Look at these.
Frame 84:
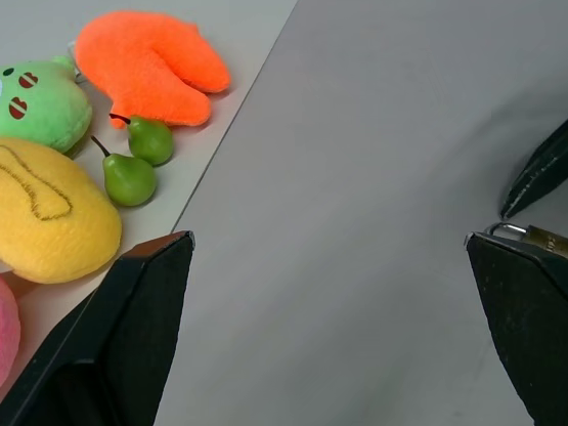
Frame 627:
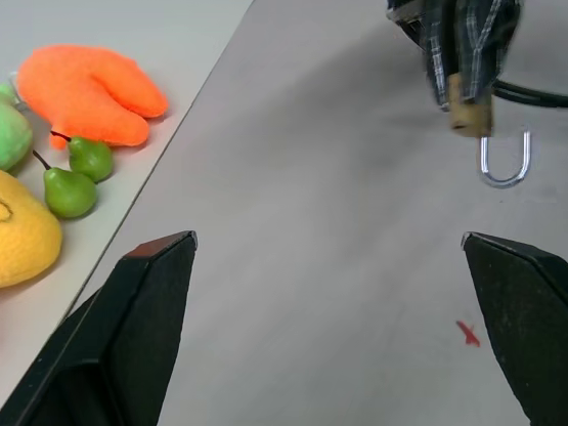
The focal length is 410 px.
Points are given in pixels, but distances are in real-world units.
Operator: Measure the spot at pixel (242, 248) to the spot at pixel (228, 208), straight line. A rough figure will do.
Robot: About 3 cm.
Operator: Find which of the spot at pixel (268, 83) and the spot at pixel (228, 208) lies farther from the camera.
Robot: The spot at pixel (268, 83).
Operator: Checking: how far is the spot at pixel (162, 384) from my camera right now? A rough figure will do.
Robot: About 8 cm.
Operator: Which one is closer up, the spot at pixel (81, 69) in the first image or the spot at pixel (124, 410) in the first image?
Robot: The spot at pixel (124, 410) in the first image.
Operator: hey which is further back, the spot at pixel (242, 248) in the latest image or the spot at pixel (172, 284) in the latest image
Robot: The spot at pixel (242, 248) in the latest image.
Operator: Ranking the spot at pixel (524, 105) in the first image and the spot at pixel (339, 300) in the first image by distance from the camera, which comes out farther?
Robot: The spot at pixel (524, 105) in the first image.
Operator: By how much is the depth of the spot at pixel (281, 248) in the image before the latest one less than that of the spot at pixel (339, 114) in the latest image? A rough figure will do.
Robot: 9 cm.
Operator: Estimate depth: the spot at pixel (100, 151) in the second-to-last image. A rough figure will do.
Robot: About 26 cm.
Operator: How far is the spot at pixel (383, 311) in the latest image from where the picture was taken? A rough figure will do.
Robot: About 21 cm.
